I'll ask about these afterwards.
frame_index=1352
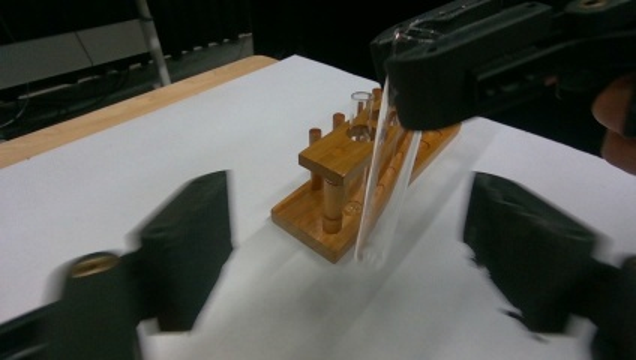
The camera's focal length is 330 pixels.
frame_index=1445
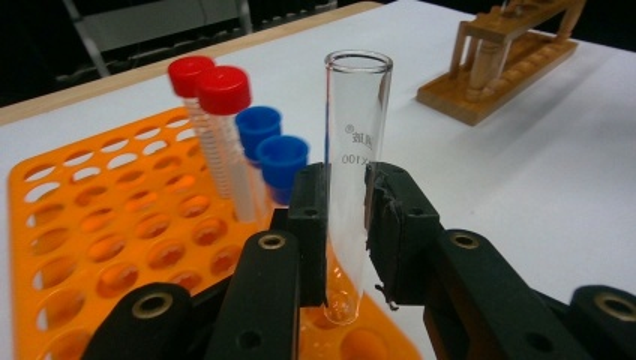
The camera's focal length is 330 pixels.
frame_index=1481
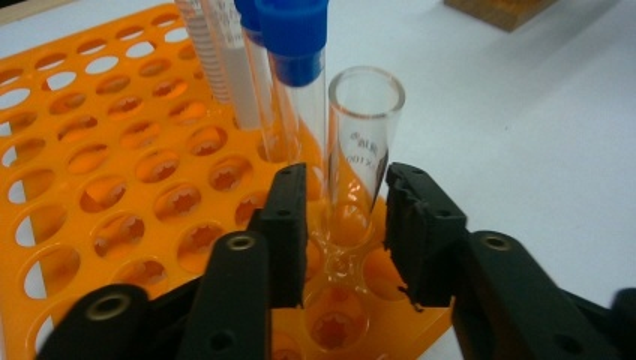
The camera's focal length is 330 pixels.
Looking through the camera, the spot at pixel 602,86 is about 22.2 centimeters away.
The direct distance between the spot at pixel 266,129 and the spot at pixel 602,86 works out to 24.0 centimeters.
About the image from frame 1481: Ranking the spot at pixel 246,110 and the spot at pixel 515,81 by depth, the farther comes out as the spot at pixel 515,81.
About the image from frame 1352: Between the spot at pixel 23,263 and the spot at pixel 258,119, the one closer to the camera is the spot at pixel 23,263.
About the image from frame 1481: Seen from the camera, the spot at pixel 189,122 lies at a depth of 15.0 centimeters.
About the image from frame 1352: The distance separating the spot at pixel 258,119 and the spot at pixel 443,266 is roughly 26.8 centimeters.
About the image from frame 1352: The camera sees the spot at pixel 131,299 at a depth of 6.1 centimeters.
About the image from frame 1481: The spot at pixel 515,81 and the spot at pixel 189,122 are 21.8 centimeters apart.
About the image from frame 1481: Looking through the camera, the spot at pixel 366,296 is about 10.3 centimeters away.
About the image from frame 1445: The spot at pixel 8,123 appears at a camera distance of 36.6 centimeters.
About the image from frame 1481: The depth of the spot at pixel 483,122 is 20.7 centimeters.
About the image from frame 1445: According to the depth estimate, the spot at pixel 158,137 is 22.7 centimeters from the camera.
